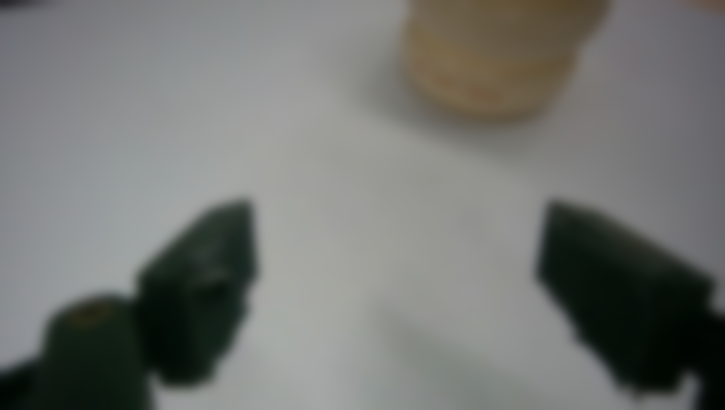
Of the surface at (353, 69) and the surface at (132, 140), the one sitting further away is the surface at (353, 69).
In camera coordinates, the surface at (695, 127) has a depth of 21 cm.
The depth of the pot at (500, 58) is 18 cm.
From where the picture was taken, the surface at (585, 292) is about 8 cm away.
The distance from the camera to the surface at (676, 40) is 26 cm.
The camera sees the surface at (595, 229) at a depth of 8 cm.
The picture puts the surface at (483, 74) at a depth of 19 cm.
